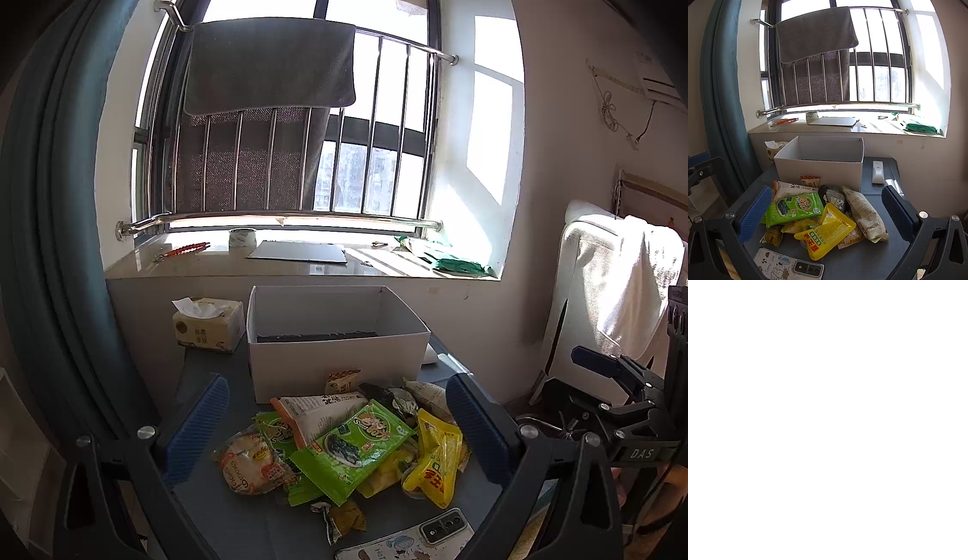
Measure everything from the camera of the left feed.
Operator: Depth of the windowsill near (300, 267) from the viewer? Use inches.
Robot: 25.9 inches
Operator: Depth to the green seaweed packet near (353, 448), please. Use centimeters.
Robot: 26.9 centimeters
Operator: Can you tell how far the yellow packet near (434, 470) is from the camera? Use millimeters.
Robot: 238 millimeters
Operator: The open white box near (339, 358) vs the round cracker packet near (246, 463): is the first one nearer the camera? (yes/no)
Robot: No
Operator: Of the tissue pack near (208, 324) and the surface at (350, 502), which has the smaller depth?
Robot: The surface at (350, 502)
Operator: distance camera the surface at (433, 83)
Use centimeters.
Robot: 88.1 centimeters
